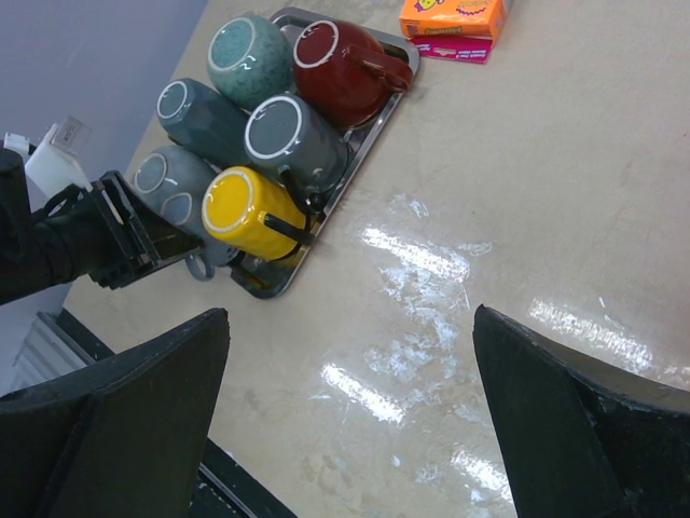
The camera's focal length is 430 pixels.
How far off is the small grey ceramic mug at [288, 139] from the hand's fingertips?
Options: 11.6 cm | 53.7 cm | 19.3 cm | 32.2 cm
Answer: 32.2 cm
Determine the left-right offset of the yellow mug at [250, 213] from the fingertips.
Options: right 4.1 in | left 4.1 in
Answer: left 4.1 in
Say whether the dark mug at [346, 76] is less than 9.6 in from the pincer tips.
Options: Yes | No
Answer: No
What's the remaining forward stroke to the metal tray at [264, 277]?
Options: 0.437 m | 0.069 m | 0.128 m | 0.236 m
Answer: 0.236 m
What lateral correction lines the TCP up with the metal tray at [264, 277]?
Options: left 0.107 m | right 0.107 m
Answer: left 0.107 m
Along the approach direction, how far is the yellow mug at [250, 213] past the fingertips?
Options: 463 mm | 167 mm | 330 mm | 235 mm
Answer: 235 mm
